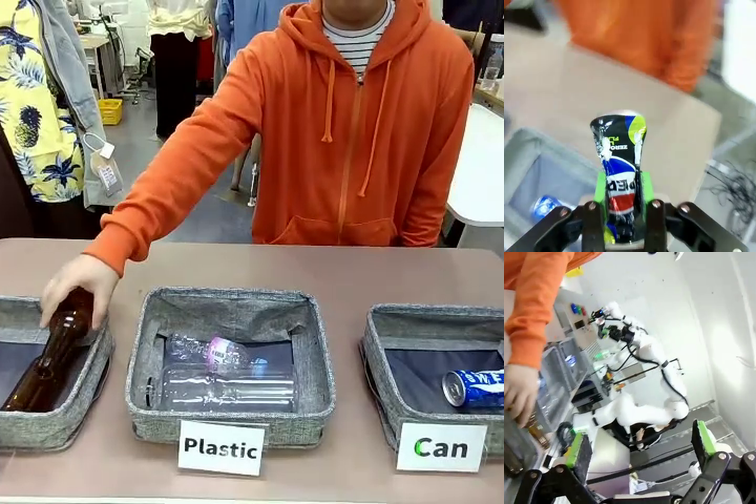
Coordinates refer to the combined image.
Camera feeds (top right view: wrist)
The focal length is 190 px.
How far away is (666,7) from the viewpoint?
36.0 centimetres

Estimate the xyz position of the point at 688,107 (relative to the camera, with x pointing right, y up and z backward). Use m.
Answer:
(0.163, 0.052, -0.507)

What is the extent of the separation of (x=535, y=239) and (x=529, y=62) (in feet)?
1.980

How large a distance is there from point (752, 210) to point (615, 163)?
161.2 cm

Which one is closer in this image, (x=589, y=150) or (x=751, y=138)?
(x=589, y=150)

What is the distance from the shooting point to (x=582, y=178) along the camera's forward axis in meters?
0.400

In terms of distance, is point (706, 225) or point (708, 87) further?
point (708, 87)

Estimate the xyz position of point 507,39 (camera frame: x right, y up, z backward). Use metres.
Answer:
(-0.486, 0.352, -0.583)

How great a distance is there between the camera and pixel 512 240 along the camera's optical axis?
32.4cm

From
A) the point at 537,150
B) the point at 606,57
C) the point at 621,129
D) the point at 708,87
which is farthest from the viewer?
the point at 708,87

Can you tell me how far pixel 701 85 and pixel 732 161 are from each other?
748 mm

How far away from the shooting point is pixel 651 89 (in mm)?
520

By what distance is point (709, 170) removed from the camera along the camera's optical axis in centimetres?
132.1

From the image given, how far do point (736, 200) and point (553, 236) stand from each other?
1.535m

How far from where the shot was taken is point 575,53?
0.557 meters

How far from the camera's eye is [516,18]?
0.801 meters

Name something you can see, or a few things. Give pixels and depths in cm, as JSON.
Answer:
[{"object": "crushed dark metal can", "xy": [619, 173], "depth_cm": 13.5}]

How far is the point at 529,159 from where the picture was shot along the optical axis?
400 millimetres
